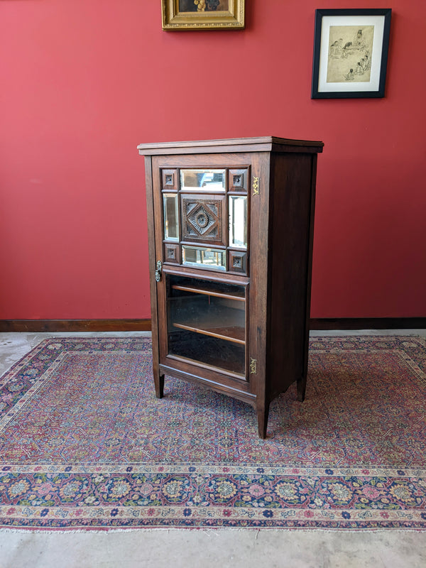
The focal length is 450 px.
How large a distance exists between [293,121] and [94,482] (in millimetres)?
2489

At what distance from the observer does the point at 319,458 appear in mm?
1955

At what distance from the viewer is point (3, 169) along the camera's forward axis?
3238 mm

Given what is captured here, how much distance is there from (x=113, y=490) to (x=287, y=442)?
0.79 metres

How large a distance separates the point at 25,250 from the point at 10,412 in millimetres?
1409

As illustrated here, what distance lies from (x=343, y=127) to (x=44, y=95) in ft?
6.71

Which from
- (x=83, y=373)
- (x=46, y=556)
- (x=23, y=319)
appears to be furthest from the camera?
(x=23, y=319)

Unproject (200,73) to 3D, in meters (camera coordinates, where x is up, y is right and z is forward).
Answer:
(1.40, -0.08, 3.02)

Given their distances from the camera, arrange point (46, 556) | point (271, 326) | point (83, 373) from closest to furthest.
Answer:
point (46, 556) → point (271, 326) → point (83, 373)

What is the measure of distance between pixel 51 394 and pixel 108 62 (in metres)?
2.16

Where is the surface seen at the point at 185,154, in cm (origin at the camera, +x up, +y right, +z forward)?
(58, -12, 204)

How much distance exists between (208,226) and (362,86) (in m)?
1.72

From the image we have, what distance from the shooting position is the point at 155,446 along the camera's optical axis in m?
2.04

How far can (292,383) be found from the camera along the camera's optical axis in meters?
2.32

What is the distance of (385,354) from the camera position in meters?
2.96

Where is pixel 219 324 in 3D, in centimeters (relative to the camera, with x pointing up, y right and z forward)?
(-20, 3, 221)

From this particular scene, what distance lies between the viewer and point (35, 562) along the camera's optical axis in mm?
1480

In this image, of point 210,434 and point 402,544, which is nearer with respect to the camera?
point 402,544

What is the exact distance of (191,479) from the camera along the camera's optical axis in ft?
6.00

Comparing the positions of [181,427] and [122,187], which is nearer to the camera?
[181,427]

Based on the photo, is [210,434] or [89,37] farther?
[89,37]

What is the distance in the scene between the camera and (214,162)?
1.97 meters

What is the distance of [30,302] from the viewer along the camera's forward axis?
11.3 ft
